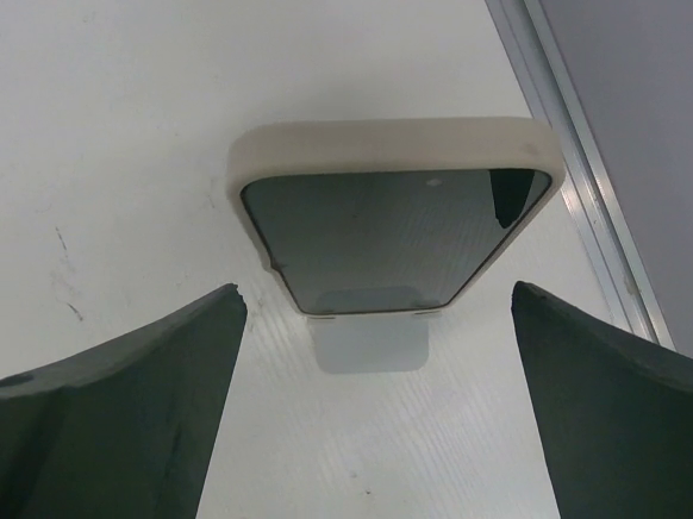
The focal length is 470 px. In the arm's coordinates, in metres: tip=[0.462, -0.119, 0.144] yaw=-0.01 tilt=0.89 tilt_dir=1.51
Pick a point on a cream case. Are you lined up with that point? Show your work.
Cream case: pixel (393, 216)
Going straight down, the gripper lands at: (375, 287)
Offset right in the image ≈ 0.002 m
Offset up in the image ≈ 0.023 m
Image right, in the arm's axes = (cos(yaw), sin(yaw)) = (cos(-0.01), sin(-0.01)) = (1.000, -0.010)
Image up, in the arm's axes = (-sin(yaw), cos(yaw)) = (0.010, 1.000)
Move = offset right * image right + offset up * image up = 0.002 * (1.000, -0.010) + 0.023 * (0.010, 1.000) = (0.002, 0.023) m
Target = tip + move = (0.462, -0.119) + (0.002, 0.023) = (0.464, -0.096) m
Length of the move = sqrt(0.002^2 + 0.023^2) = 0.023 m
Lined up (within 0.02 m)? 0.023 >= 0.02, so no
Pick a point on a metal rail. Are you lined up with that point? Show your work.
Metal rail: pixel (572, 150)
Going straight down, the gripper lands at: (375, 287)
Offset right in the image ≈ 0.132 m
Offset up in the image ≈ 0.074 m
Image right, in the arm's axes = (cos(yaw), sin(yaw)) = (cos(-0.01), sin(-0.01)) = (1.000, -0.010)
Image up, in the arm's axes = (-sin(yaw), cos(yaw)) = (0.010, 1.000)
Move = offset right * image right + offset up * image up = 0.132 * (1.000, -0.010) + 0.074 * (0.010, 1.000) = (0.133, 0.073) m
Target = tip + move = (0.462, -0.119) + (0.133, 0.073) = (0.595, -0.046) m
Length of the move = sqrt(0.133^2 + 0.073^2) = 0.152 m
Lined up (within 0.02 m)? 0.152 >= 0.02, so no
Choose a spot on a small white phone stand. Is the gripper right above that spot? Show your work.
Small white phone stand: pixel (369, 346)
Going straight down, the gripper lands at: (375, 287)
Offset right in the image ≈ 0.000 m
Offset up in the image ≈ -0.045 m
Image right, in the arm's axes = (cos(yaw), sin(yaw)) = (cos(-0.01), sin(-0.01)) = (1.000, -0.010)
Image up, in the arm's axes = (-sin(yaw), cos(yaw)) = (0.010, 1.000)
Move = offset right * image right + offset up * image up = 0.000 * (1.000, -0.010) + (-0.045) * (0.010, 1.000) = (0.000, -0.045) m
Target = tip + move = (0.462, -0.119) + (0.000, -0.045) = (0.462, -0.164) m
Length of the move = sqrt(0.000^2 + (-0.045)^2) = 0.045 m
Lined up (within 0.02 m)? 0.045 >= 0.02, so no
